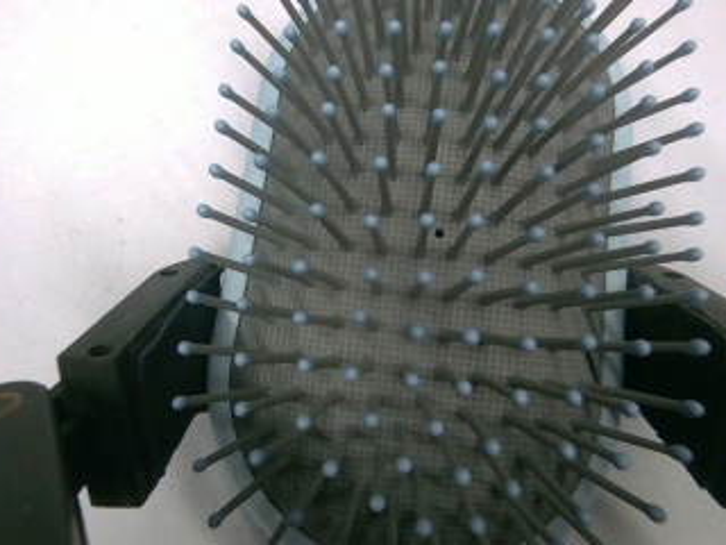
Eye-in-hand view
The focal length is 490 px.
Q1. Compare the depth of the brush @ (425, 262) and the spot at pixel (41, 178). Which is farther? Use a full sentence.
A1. Of the pair the brush @ (425, 262) and the spot at pixel (41, 178), the one farther out is the spot at pixel (41, 178).

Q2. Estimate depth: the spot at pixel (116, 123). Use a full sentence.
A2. The scene depth at the spot at pixel (116, 123) is 11.0cm.

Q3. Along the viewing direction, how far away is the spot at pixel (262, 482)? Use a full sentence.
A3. The distance between the lens and the spot at pixel (262, 482) is 7.1cm.

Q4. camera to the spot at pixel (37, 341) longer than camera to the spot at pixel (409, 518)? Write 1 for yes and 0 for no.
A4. 1

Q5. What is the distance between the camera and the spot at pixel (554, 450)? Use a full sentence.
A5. Along the camera's viewing axis, the spot at pixel (554, 450) is 7.0cm out.

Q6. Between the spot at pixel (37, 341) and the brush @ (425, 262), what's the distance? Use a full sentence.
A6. The estimated distance from the brush @ (425, 262) to the spot at pixel (37, 341) is 8.3cm.

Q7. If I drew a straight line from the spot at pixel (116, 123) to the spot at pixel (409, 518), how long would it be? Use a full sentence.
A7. The spot at pixel (116, 123) and the spot at pixel (409, 518) sit about 10.0cm from each other.

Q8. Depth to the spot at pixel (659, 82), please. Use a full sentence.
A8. From the viewpoint of this photo, the spot at pixel (659, 82) is 11.0cm away.

